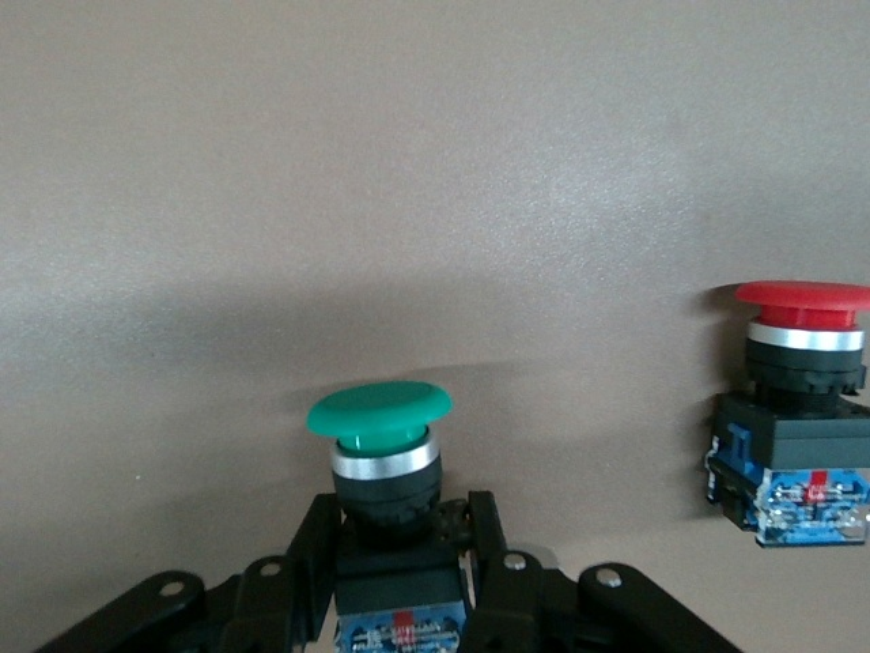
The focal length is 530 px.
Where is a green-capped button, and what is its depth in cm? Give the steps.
Position in the image: (375, 418)
Opposite edges: (311, 429), (450, 409)
Apparent span = sqrt((450 - 311)^2 + (429 - 409)^2) = 140 px
True span: about 3.6 cm
Distance = focal length * true span / apparent span = 530 * 3.6 / 140 = 13.6 cm
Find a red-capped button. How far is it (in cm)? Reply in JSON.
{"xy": [793, 305], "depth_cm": 14.6}
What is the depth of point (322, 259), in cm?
17.0
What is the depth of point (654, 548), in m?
0.184
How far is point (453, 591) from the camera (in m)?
0.129
